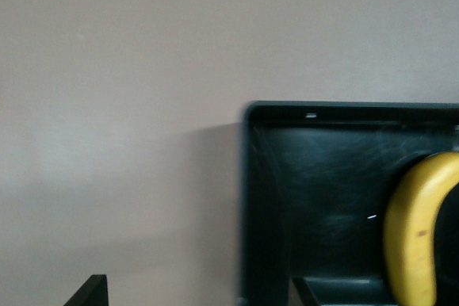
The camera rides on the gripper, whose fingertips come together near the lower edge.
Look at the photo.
How close are the fingertips to the banana, distance-wise?
260 mm
